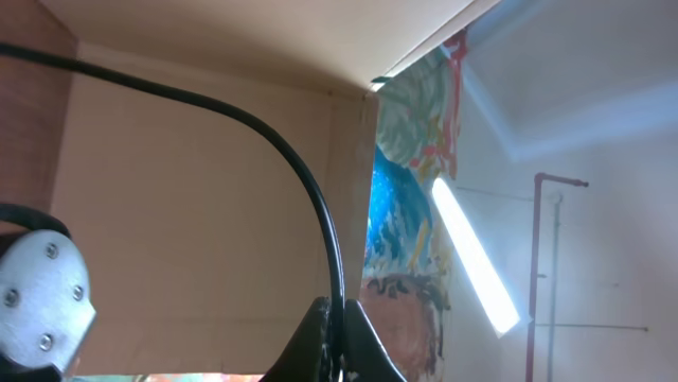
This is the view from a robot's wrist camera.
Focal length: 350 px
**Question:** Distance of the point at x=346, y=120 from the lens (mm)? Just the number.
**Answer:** 982

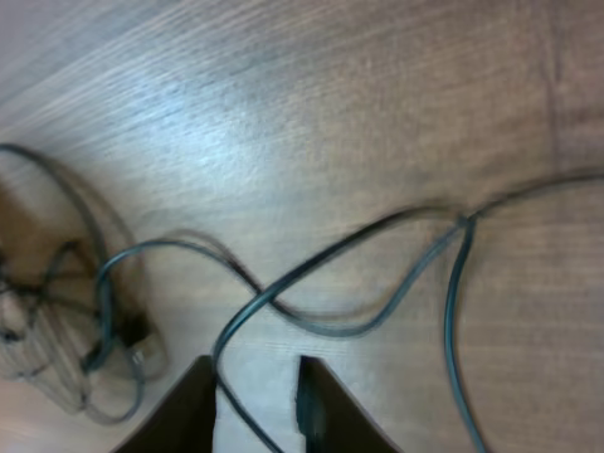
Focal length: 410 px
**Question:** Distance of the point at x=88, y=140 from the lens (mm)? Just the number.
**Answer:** 227

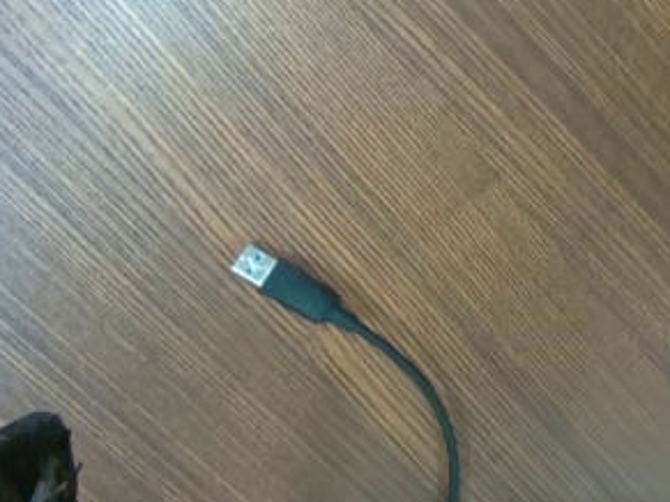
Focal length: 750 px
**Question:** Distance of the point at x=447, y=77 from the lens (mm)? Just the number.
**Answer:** 282

